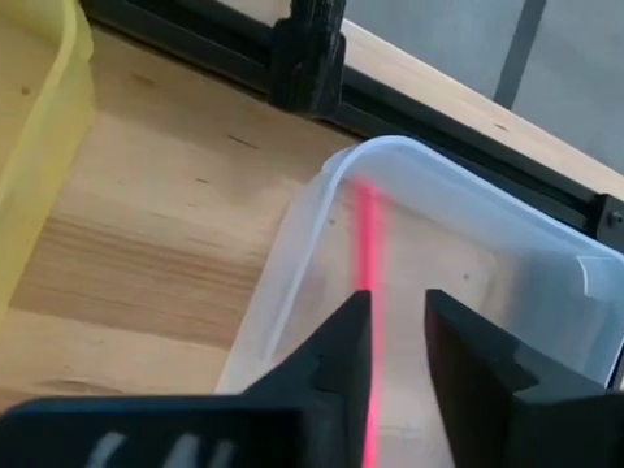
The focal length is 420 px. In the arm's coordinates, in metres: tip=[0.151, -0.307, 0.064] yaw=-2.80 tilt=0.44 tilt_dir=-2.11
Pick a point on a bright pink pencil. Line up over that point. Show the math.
Bright pink pencil: pixel (368, 246)
Where the gripper would land: (326, 265)
Error right in the image ≈ 0.018 m
Error up in the image ≈ 0.007 m
Image right, in the arm's axes = (cos(yaw), sin(yaw)) = (cos(-2.80), sin(-2.80)) = (-0.942, -0.335)
Image up, in the arm's axes = (-sin(yaw), cos(yaw)) = (0.335, -0.942)
Move = error right × image right + error up × image up = 0.018 × (-0.942, -0.335) + 0.007 × (0.335, -0.942) = (-0.015, -0.013) m
New position = tip + move = (0.151, -0.307) + (-0.015, -0.013) = (0.136, -0.320) m
Distance to move = √((-0.015)² + (-0.013)²) = 0.01985 m
Already lined up (within 0.02 m)? 0.01985 < 0.02, so yes
